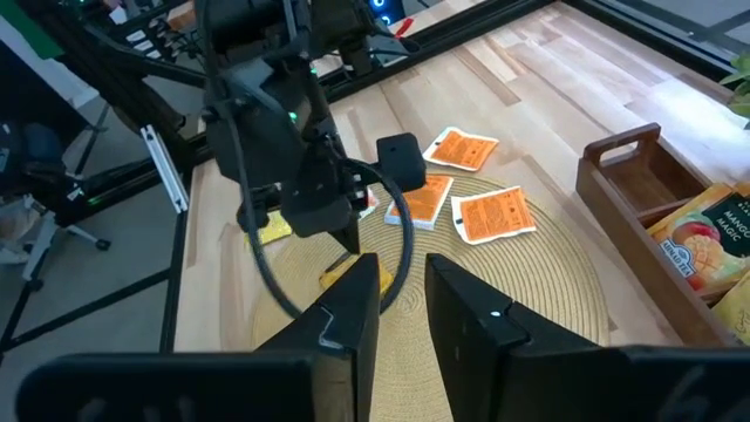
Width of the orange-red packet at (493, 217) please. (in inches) 3.2 inches
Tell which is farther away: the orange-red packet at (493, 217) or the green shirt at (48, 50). the green shirt
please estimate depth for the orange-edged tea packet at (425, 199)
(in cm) 46.8 centimetres
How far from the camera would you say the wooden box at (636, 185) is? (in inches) 15.3 inches
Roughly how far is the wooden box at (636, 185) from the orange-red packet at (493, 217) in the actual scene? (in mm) 146 millimetres
